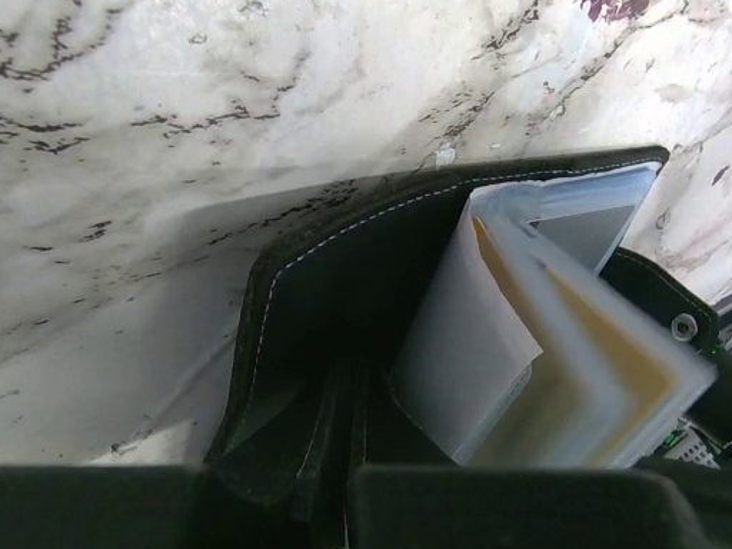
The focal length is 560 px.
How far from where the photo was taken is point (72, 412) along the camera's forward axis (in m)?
0.109

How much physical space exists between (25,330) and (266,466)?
0.158ft

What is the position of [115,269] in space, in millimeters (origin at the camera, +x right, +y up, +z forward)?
(-42, 1, 94)

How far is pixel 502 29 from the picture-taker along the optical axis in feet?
0.358

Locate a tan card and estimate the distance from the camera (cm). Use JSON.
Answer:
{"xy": [601, 392], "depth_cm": 9.8}

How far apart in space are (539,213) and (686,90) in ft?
0.234

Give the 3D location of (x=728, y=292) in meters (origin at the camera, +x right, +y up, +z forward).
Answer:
(0.270, -0.013, 0.408)

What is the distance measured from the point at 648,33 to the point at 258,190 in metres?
0.106

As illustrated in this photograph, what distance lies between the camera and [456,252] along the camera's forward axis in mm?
125

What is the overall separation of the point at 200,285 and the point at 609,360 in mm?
78

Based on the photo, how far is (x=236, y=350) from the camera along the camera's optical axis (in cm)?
11.8

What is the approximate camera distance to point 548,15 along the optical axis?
11.4cm

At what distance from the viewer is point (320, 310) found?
0.120 m

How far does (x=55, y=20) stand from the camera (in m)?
0.068

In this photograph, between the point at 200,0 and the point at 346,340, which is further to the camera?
the point at 346,340

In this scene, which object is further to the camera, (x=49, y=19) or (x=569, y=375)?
(x=569, y=375)

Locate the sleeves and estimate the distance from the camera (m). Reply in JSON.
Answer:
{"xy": [485, 350], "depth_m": 0.108}

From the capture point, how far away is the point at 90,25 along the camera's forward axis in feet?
0.230

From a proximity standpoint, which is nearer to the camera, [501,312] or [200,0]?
[200,0]
